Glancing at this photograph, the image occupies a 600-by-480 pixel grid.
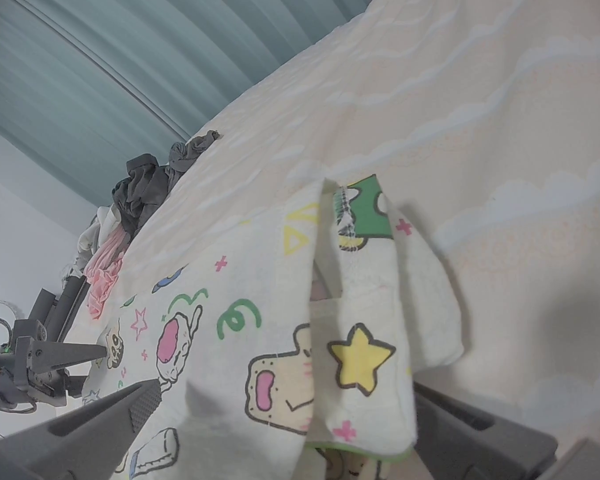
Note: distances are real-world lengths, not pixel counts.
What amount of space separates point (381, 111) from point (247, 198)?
0.150 m

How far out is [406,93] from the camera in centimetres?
16.5

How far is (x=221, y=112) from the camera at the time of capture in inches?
40.22

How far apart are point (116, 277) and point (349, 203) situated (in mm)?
625

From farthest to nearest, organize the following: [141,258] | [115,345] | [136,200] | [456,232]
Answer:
[136,200]
[141,258]
[115,345]
[456,232]

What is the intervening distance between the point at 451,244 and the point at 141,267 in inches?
17.57

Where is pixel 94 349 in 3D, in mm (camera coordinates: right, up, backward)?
(-183, -96, -139)

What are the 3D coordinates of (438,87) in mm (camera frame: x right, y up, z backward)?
(106, 115, -145)

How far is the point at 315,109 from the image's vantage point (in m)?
0.267

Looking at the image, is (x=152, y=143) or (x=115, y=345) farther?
(x=152, y=143)

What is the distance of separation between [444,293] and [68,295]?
2.772 meters

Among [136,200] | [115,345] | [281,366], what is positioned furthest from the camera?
[136,200]

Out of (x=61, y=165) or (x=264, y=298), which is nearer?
(x=264, y=298)

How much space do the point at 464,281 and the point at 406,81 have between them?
0.180 m

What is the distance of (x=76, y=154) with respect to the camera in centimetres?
146.9

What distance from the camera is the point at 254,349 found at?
69 mm

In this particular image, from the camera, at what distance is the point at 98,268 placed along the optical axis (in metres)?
0.496

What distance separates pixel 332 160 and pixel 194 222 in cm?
21.4

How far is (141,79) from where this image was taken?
1089 millimetres

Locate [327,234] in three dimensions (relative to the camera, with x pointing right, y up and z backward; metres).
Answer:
(0.009, 0.002, -0.080)

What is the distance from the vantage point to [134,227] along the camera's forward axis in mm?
589

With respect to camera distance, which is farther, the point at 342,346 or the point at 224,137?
the point at 224,137

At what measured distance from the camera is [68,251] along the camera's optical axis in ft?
5.535
